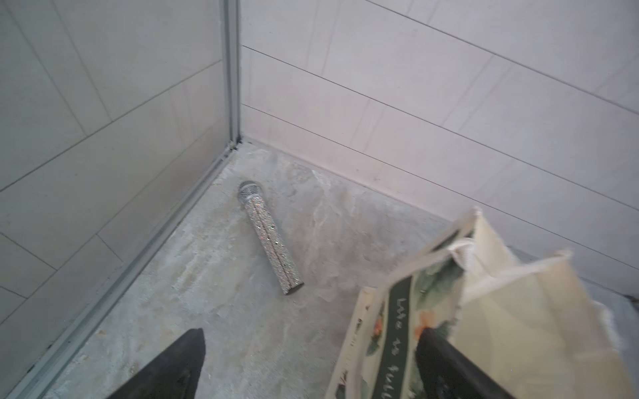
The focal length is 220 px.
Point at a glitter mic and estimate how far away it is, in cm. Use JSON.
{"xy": [249, 194], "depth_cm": 42.6}
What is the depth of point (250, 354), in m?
0.320
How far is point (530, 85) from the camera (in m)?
0.373
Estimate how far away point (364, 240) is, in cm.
47.5
